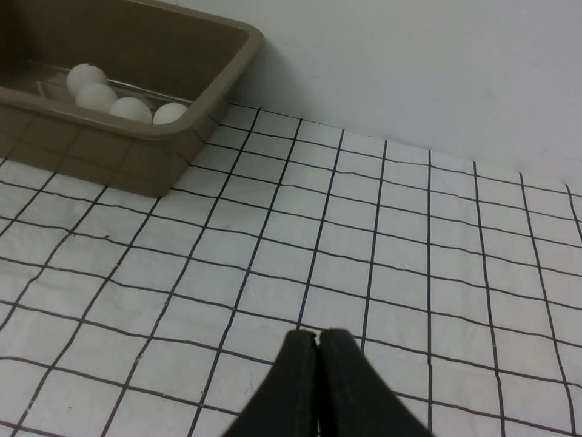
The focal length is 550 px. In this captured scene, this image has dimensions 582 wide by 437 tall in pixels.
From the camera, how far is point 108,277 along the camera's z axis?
0.408 metres

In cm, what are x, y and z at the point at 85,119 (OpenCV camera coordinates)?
(-15.0, -7.2, 40.7)

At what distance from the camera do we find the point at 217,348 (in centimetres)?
37.3

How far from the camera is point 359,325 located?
404 millimetres

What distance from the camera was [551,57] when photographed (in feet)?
1.650

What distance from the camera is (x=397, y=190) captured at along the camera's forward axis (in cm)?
53.6

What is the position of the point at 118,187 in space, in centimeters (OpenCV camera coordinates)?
(-15.0, -2.7, 48.2)

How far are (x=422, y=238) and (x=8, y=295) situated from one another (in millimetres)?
331

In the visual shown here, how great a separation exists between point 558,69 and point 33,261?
0.478 metres

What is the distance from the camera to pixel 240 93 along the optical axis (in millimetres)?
614

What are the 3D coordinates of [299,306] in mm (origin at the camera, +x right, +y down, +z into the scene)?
(7, 66, 411)

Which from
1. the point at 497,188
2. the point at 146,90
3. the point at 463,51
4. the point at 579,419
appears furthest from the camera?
the point at 146,90

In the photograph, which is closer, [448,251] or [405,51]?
[448,251]

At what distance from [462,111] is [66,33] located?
421 mm

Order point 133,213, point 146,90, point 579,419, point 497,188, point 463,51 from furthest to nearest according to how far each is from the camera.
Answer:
point 146,90 → point 497,188 → point 463,51 → point 133,213 → point 579,419

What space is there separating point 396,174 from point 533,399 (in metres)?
0.254

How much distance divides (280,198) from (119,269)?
0.524 feet

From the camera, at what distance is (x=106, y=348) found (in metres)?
0.362

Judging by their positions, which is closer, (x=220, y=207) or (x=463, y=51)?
(x=220, y=207)

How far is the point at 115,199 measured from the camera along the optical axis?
0.475 metres

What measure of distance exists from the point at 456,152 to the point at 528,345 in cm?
24.5

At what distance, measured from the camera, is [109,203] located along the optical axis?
47.0 cm

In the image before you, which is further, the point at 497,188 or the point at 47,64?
the point at 47,64
